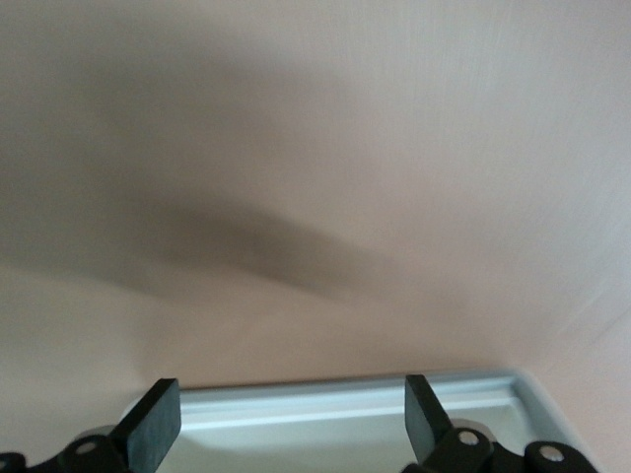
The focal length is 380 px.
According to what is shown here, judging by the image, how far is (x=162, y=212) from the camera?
206mm

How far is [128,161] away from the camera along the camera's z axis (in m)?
0.192

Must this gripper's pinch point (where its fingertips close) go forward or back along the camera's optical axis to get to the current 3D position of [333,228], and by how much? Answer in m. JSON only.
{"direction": "forward", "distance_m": 0.049}

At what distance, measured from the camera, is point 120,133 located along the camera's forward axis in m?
0.185

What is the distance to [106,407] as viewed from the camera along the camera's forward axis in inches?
10.84

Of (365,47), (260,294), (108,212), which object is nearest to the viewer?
(365,47)

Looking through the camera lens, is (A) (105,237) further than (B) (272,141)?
Yes

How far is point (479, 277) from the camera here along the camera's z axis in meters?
0.234

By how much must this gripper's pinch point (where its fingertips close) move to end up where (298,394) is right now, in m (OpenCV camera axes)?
(-0.003, 0.040, 0.089)

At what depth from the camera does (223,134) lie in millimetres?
187

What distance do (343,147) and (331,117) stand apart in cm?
1.6

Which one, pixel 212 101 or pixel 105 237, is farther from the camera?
pixel 105 237

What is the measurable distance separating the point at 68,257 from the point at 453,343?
24.5cm

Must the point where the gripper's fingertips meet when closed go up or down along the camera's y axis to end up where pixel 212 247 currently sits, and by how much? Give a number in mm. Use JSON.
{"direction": "up", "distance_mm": 58}

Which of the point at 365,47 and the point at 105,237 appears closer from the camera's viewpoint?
the point at 365,47

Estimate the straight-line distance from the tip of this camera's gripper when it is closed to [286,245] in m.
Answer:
0.081

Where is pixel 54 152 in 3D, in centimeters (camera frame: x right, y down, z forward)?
(-13.1, -4.4, 18.8)

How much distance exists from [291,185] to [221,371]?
0.144 meters

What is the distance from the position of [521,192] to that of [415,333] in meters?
0.109

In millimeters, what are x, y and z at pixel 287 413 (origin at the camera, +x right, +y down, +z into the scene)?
(-20, 112, 247)

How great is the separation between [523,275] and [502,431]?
0.357ft

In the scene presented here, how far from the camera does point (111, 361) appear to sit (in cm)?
25.4

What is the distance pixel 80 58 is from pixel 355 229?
154mm

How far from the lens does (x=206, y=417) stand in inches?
9.76

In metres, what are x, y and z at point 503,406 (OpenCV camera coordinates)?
(0.122, 0.109, 0.250)

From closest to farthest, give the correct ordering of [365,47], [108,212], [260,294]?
[365,47] < [108,212] < [260,294]

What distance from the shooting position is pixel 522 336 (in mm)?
258
